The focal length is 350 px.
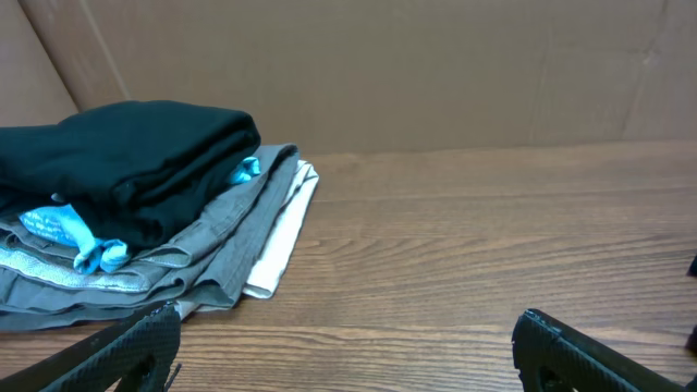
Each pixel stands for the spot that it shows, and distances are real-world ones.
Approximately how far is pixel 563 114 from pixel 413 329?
0.47m

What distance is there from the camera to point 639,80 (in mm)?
528

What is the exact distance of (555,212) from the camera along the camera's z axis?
1.374 feet

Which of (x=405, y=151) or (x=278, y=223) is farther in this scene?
(x=405, y=151)

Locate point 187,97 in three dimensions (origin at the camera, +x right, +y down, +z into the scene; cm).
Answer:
(-27.3, -16.8, 59.2)

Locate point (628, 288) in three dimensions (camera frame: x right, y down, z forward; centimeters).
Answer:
(24.8, 8.1, 31.1)

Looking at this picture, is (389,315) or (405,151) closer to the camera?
(389,315)

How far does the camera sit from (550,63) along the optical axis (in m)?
0.52

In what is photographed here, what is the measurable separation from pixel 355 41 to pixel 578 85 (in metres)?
0.35

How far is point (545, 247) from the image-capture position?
366 mm

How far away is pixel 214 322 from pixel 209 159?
157mm

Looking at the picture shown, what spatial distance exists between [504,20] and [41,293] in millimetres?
621

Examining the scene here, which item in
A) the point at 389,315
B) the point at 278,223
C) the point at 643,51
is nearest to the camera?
the point at 389,315

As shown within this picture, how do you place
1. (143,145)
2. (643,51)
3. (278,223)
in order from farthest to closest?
(643,51) > (278,223) > (143,145)

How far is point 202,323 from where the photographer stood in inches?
12.41

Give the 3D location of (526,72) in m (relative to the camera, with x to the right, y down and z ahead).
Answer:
(0.267, -0.189, 0.531)

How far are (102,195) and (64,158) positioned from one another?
7.1 cm

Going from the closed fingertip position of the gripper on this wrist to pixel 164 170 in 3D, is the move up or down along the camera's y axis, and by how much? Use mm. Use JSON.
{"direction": "up", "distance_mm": 58}

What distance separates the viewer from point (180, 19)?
0.53 metres

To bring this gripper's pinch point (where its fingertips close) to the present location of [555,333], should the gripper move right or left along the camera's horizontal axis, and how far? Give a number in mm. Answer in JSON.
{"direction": "right", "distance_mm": 47}

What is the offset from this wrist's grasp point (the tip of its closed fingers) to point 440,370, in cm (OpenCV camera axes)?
(6.7, 9.4, 16.3)

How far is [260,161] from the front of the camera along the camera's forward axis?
1.392ft

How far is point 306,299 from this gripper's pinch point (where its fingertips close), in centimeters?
24.6

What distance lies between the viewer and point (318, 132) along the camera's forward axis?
60.7 cm

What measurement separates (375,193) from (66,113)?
22.63 inches

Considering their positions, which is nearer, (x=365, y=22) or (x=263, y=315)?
(x=263, y=315)

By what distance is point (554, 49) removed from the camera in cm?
51.1
